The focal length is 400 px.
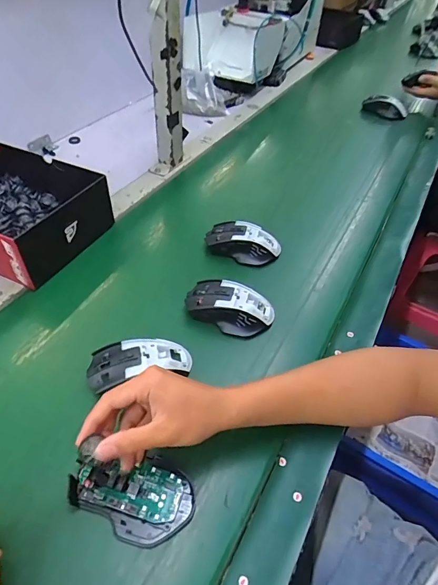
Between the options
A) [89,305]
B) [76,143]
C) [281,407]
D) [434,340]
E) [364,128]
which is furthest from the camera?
[434,340]

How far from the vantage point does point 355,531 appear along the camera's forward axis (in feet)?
1.641

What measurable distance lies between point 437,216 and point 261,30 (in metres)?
0.729

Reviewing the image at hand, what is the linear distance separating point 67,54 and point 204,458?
0.961m

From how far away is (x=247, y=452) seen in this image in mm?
415

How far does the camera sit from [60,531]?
1.296 ft

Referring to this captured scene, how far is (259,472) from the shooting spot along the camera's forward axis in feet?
1.330

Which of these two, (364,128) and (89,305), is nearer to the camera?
(89,305)

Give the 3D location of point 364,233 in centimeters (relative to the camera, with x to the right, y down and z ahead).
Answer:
(25.1, -10.1, 68.3)

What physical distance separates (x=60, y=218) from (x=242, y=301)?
0.281m

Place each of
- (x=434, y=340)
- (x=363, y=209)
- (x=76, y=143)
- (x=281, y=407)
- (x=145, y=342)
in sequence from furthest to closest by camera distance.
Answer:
(x=434, y=340), (x=76, y=143), (x=363, y=209), (x=145, y=342), (x=281, y=407)

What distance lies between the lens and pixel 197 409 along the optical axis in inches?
14.15

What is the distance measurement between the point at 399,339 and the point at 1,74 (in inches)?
49.07

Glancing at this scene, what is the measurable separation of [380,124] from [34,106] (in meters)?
0.918

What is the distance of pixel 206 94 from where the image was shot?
100.8cm

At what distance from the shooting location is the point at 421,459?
952 mm

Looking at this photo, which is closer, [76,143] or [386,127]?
[76,143]

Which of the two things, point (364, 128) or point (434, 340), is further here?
point (434, 340)

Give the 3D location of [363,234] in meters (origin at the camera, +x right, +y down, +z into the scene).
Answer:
(0.249, -0.100, 0.681)

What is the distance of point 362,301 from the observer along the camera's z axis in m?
0.575

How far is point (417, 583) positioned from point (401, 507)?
1.690 ft

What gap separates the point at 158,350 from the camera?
1.502 feet

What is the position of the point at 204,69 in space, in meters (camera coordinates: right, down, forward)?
(-0.038, -0.586, 1.043)
